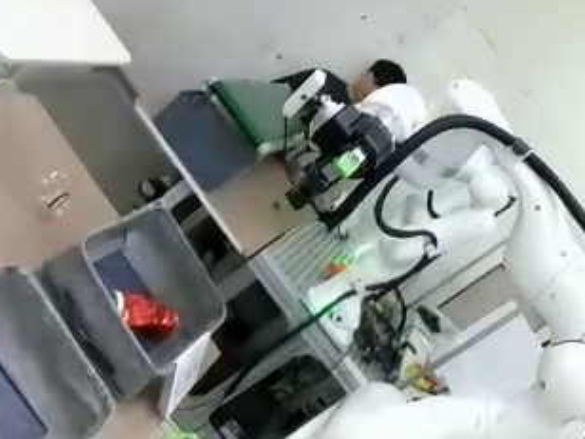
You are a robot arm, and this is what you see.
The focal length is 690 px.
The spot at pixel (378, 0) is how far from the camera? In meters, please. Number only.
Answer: 3.73
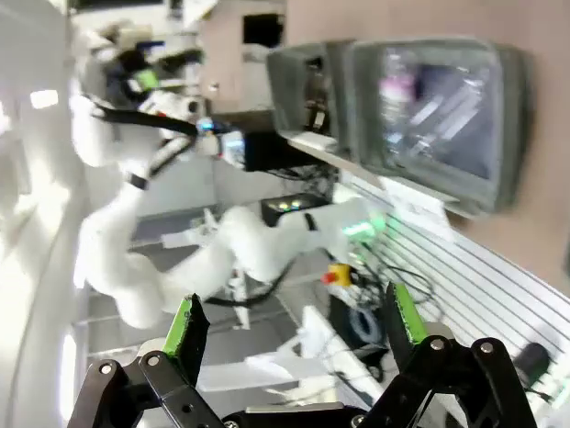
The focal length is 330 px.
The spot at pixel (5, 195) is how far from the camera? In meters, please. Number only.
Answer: 2.23
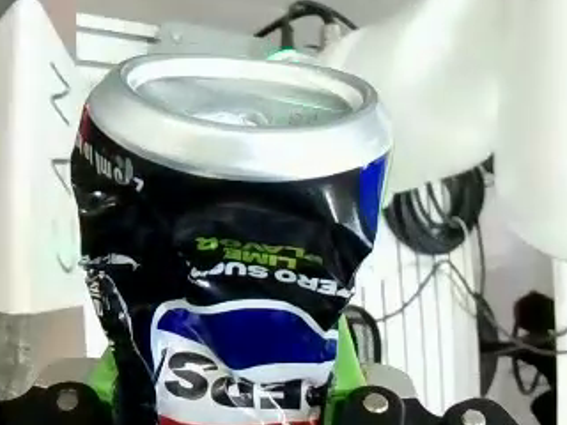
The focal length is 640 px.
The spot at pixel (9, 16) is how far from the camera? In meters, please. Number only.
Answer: 0.23
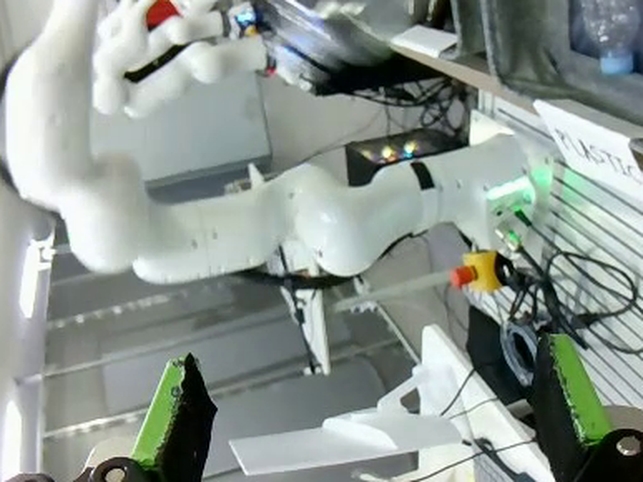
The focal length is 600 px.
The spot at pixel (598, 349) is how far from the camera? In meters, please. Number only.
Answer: 0.89
